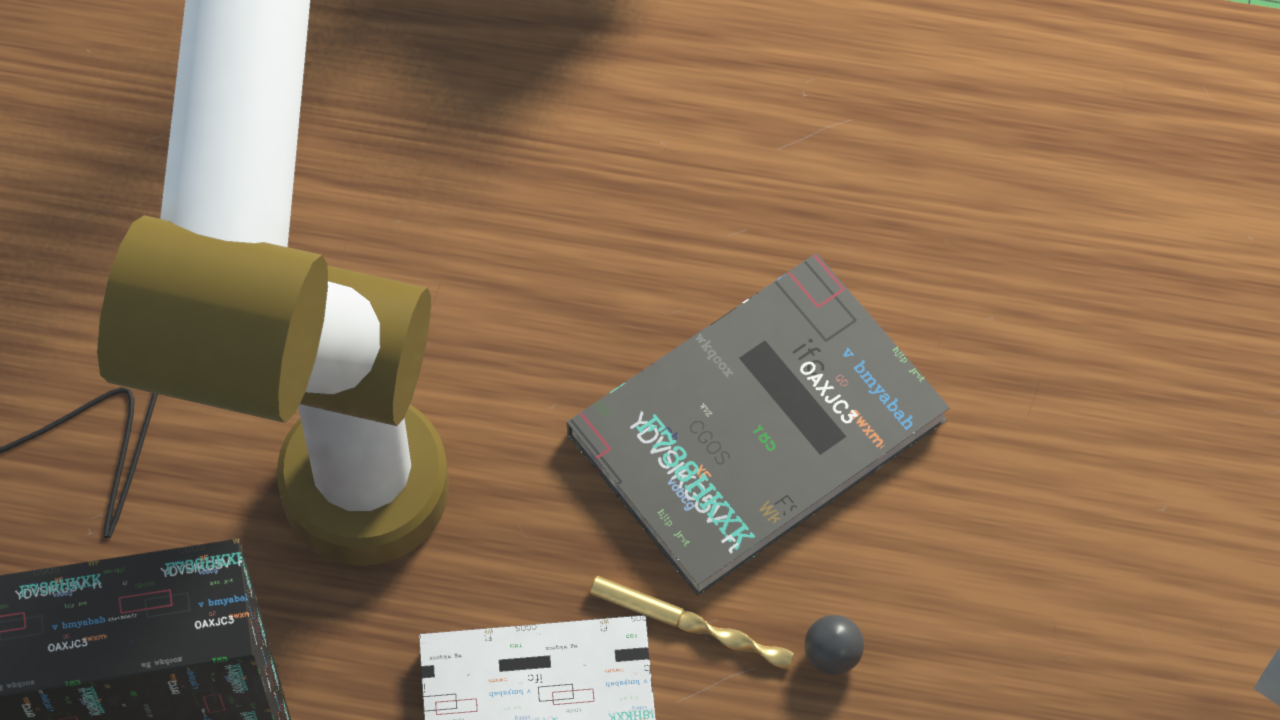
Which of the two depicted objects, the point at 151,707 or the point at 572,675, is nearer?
the point at 151,707

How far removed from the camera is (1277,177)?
186.3 cm

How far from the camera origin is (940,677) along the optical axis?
5.677ft

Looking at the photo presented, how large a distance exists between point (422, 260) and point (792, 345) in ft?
0.728

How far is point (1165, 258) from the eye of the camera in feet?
6.036

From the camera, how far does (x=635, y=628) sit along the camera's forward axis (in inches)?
67.85

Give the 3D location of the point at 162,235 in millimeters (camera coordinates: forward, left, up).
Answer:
(1299, 196, 51)

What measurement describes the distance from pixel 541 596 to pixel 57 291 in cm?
33.7

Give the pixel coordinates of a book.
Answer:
(757, 423)

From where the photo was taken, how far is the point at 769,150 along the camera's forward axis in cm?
186.8

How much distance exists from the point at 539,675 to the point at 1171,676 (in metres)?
0.345

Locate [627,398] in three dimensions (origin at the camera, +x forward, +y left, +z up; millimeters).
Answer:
(1779, 7, -22)

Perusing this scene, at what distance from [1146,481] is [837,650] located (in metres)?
0.213

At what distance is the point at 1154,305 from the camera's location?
1.827m

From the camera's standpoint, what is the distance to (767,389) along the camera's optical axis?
178.2 cm

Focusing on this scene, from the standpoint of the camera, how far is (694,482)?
1.758 m

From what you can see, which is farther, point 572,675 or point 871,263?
point 871,263

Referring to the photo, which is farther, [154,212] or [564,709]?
[154,212]
